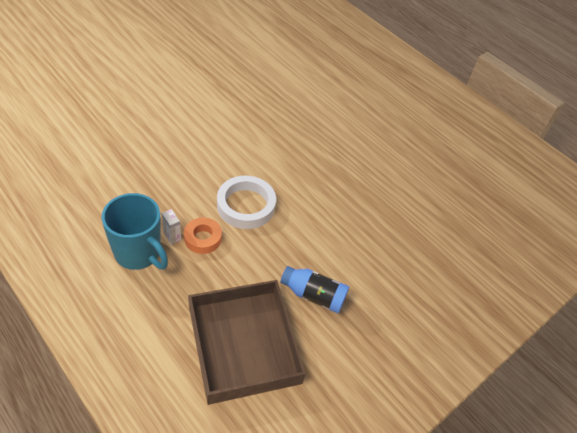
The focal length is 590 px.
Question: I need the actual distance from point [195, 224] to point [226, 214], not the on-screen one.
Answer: 55 millimetres

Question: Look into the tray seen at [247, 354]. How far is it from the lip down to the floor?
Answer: 31 millimetres

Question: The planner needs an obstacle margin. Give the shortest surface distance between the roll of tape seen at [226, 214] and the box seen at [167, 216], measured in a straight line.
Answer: 83 millimetres

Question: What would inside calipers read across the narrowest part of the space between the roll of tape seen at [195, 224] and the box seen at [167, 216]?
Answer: 5 millimetres

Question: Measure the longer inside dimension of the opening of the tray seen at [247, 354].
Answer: 151 millimetres

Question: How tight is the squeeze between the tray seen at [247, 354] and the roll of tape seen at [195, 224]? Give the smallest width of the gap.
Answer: 94 millimetres

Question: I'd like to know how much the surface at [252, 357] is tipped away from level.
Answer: 0 deg

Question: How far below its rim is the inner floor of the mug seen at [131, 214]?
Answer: 91 millimetres

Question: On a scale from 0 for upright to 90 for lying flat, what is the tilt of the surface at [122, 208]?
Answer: 3 deg

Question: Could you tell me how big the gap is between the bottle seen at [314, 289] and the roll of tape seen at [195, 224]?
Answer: 124 millimetres

